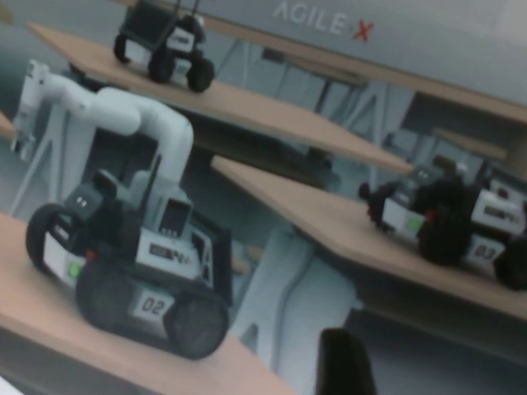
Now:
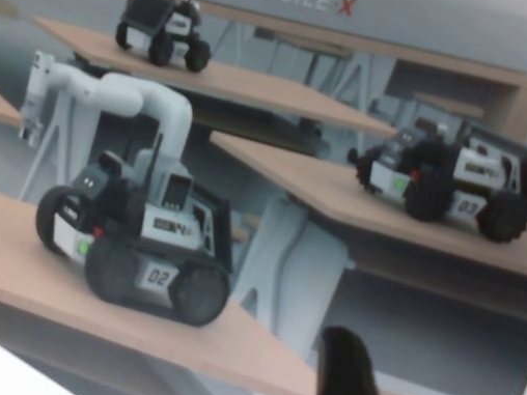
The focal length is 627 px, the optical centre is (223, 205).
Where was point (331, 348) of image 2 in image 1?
on the gripper
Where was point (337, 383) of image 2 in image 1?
on the gripper
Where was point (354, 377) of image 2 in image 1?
on the gripper
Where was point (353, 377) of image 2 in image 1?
on the gripper
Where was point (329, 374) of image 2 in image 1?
on the gripper
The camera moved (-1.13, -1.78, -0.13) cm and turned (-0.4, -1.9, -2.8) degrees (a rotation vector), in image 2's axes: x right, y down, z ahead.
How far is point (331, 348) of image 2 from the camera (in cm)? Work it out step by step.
Same point in image 1: it moves with the camera, so can't triangulate
Depth ≈ 10.4 cm
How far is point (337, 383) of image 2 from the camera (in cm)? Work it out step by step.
Same point in image 1: it moves with the camera, so can't triangulate
Depth ≈ 9.4 cm
